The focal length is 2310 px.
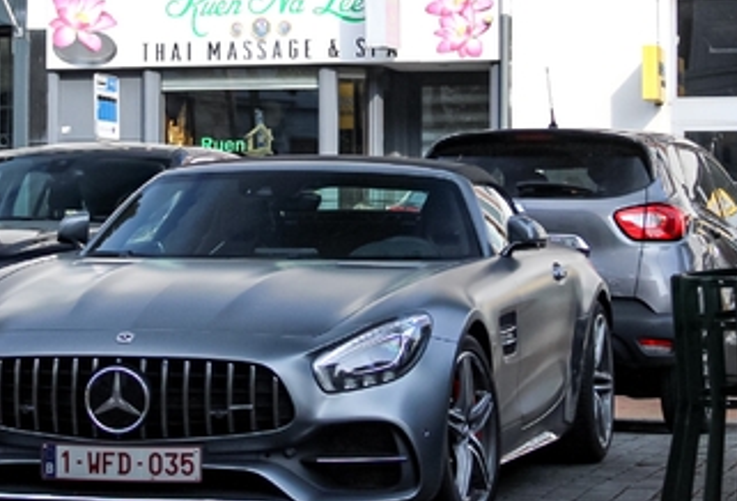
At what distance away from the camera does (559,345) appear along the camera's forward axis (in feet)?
33.4

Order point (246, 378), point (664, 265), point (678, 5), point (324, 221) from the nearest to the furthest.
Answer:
point (246, 378) → point (324, 221) → point (664, 265) → point (678, 5)

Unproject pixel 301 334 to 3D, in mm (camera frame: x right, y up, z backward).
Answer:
(-231, -291, -8038)

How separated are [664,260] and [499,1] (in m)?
10.4

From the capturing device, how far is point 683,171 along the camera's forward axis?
1353 centimetres

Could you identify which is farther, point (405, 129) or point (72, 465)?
point (405, 129)

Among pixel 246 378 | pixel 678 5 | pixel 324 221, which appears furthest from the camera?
pixel 678 5

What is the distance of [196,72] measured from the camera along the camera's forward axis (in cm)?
2389

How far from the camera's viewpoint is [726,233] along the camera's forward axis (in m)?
13.8

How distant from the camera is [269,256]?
9342 mm

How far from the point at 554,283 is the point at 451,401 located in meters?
2.04

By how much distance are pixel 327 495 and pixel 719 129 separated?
15.1 metres

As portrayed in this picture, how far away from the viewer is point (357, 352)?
316 inches

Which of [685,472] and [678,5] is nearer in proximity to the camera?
[685,472]

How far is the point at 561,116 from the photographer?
75.0 ft

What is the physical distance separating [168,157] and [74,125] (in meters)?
9.43

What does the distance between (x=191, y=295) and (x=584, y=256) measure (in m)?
3.38

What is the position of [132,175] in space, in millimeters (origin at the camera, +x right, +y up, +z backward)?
(-1524, 480, -14857)

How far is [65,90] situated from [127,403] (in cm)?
1654

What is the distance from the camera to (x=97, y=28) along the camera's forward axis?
23905 millimetres

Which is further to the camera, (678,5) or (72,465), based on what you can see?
(678,5)

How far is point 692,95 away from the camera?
22676 millimetres

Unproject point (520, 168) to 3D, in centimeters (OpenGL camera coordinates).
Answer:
(86, 46, -1322)
